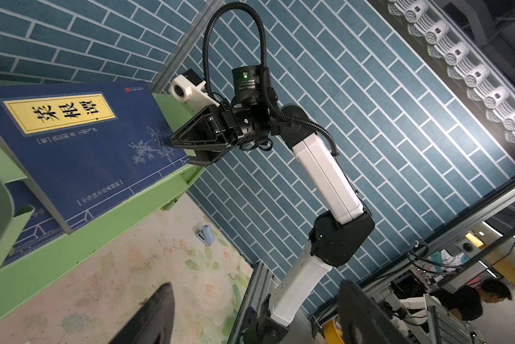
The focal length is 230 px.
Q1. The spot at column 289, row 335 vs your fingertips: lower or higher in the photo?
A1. lower

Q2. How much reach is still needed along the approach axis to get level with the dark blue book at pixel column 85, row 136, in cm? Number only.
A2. 17.0

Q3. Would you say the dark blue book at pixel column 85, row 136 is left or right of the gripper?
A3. left

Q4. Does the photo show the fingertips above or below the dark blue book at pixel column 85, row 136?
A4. below

